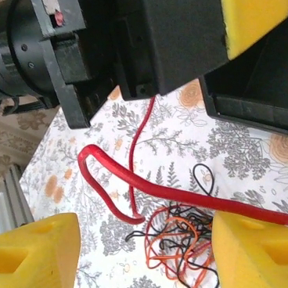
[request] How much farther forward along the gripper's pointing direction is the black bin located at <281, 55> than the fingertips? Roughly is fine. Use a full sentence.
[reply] The forward offset of the black bin located at <281, 55> from the gripper's fingertips along the tool axis is 24 cm.
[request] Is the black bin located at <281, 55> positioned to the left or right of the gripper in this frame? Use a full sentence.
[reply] Relative to the end effector, the black bin located at <281, 55> falls on the right.
